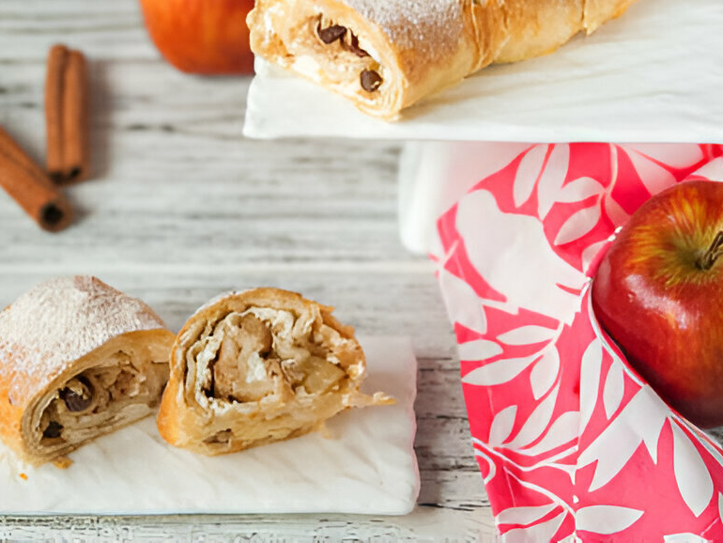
(1) Which one's nearer, the sliced strudel piece near <260, 373> or the cinnamon stick near <66, 115>? Tell me briefly.
Solution: Should be the sliced strudel piece.
(2) How far does the camera sit from the red apple near <713, 301>? A rough figure will do. Tell me briefly.
Solution: Depth: 0.51 m.
(3) How far from the camera would you say the spot at pixel <500, 256> is? A rough figure will do. Tell me briefly.
Solution: Roughly 0.59 m from the viewpoint.
(4) Give me the range from the camera to the spot at pixel <290, 316>. A rough figure will do. Tell me briefly.
Solution: It's 0.53 m away.
(5) How far is it from the red apple near <713, 301> over to the cinnamon stick near <66, 115>? A rough figure will do. Tell me briefly.
Solution: Just about 0.28 m.
(6) camera to the spot at pixel <475, 367> distance pls
A rough figure will do. Tell me briefly.
Solution: Estimated at 0.57 m.
(7) What's the 3D distance the sliced strudel piece near <260, 373> to the spot at pixel <500, 256>? A rough figure will do. Tell me briefly.
Solution: About 0.11 m, straight-line.
(8) What depth does the camera see the spot at pixel <560, 175> at? A rough figure will do. Tell me briefly.
Solution: Its depth is about 0.58 m.
